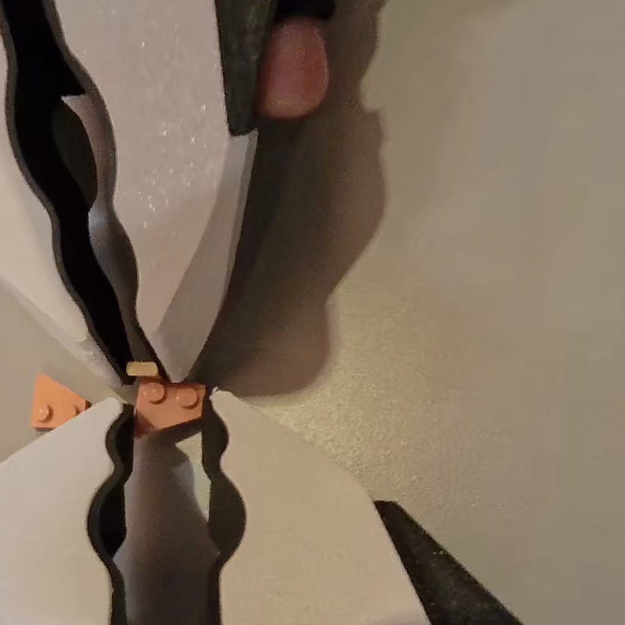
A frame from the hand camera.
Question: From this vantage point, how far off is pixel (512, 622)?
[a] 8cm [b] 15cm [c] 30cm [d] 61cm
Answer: [a] 8cm

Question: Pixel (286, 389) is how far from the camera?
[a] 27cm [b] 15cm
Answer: [b] 15cm

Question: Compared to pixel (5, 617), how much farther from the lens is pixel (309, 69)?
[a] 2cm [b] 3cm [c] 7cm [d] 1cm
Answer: [c] 7cm

